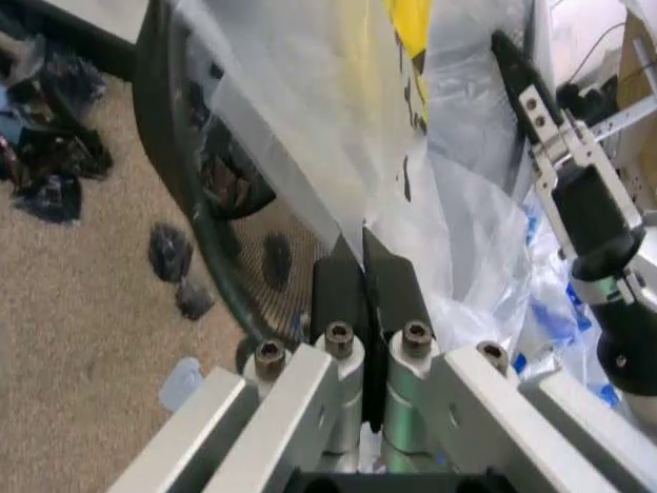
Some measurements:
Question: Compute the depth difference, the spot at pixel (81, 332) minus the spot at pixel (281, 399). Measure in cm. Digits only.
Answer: 28.4

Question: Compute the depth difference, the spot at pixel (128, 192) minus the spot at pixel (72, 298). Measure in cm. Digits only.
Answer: 7.4

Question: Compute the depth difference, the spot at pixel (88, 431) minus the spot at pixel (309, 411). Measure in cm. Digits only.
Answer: 26.5

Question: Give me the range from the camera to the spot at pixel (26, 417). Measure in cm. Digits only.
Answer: 30.8

